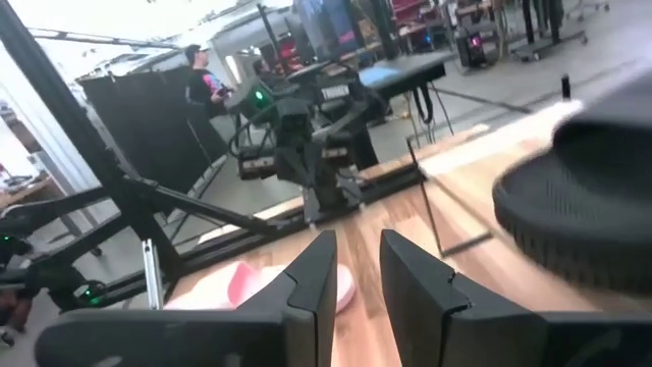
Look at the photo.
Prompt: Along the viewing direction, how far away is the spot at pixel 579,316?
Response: 0.036 meters

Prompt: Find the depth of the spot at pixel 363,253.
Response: 0.533 meters

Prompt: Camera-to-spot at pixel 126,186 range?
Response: 0.613 meters

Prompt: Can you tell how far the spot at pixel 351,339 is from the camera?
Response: 0.391 meters

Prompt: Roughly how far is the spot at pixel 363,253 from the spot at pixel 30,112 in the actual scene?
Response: 4.071 meters

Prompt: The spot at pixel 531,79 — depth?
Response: 3.472 meters

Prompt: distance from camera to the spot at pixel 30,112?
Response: 3.201 meters

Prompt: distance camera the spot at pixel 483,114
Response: 3.104 meters

